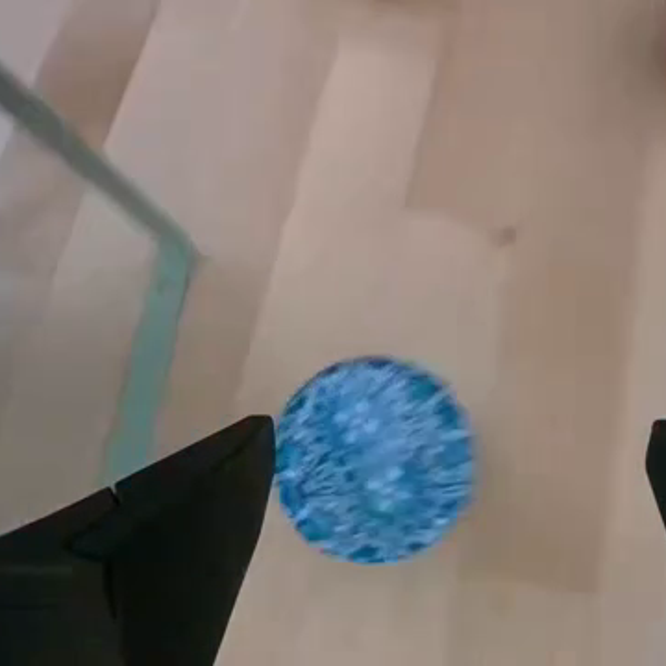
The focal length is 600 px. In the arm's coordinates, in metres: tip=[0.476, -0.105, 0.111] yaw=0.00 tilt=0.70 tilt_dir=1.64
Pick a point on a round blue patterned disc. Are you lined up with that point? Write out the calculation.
Round blue patterned disc: pixel (369, 459)
Going straight down, the gripper lands at: (453, 487)
Error right in the picture: about -0.025 m
Error up in the picture: about 0.008 m
Picture right, in the arm's axes = (cos(yaw), sin(yaw)) = (cos(0.00), sin(0.00)) = (1.000, 0.000)
Picture up, in the arm's axes = (-sin(yaw), cos(yaw)) = (0.000, 1.000)
Move = error right * picture right + error up * picture up = -0.025 * (1.000, 0.000) + 0.008 * (0.000, 1.000) = (-0.025, 0.008) m
Target = tip + move = (0.476, -0.105) + (-0.025, 0.008) = (0.451, -0.097) m
Length of the move = sqrt((-0.025)^2 + 0.008^2) = 0.026 m
Lined up (within 0.02 m)? 0.026 >= 0.02, so no
